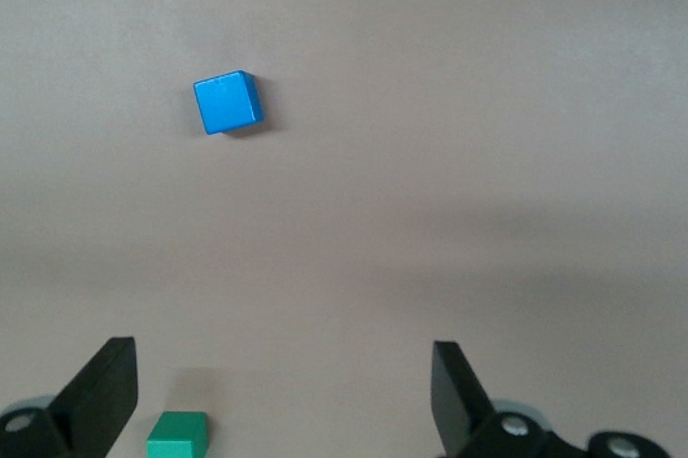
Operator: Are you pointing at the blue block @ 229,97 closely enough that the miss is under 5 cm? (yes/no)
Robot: No
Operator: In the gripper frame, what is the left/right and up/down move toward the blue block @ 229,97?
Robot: Left: 7.3 cm, then up: 9.1 cm
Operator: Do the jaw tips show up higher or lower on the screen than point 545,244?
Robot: Lower
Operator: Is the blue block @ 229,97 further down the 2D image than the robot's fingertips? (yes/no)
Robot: No
